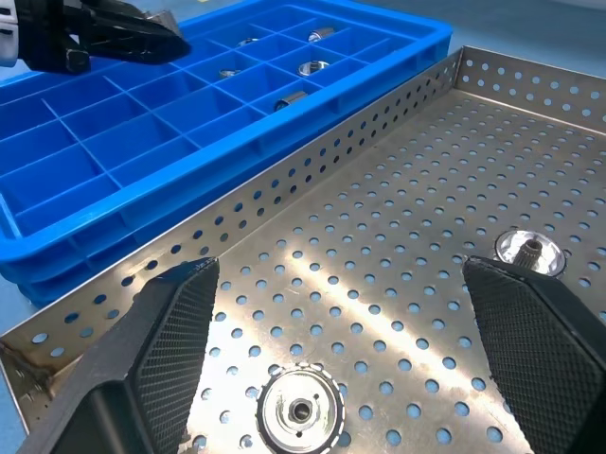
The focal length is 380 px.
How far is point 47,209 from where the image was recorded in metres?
0.245

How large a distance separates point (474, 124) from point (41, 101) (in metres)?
0.390

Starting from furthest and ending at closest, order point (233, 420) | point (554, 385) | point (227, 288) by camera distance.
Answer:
point (227, 288), point (233, 420), point (554, 385)

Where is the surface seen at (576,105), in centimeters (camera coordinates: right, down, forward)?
(24.4, -10.6, 32.6)

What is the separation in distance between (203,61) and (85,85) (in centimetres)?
11.1

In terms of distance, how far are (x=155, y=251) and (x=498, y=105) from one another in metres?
0.344

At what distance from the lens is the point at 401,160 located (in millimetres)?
319

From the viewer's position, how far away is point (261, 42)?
0.406 m

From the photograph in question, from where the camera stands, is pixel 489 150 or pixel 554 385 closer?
pixel 554 385

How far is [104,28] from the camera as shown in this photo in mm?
263

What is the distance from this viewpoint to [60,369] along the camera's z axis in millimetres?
202

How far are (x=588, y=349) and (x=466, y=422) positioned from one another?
141mm

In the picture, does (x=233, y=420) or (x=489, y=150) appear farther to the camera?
(x=489, y=150)

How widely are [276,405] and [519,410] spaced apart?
10.9 centimetres

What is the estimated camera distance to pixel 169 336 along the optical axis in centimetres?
6.9

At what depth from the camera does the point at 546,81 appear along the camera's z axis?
1.085 feet

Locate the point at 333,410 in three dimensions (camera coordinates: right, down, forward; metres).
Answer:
(0.015, 0.079, 0.161)

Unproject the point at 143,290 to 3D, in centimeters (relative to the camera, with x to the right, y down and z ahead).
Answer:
(-3.1, 1.3, 7.5)

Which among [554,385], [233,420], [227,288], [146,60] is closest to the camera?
[554,385]

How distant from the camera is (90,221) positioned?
195 mm

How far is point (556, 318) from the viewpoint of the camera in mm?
67

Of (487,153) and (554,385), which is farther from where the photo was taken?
(487,153)

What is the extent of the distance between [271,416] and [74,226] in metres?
0.136
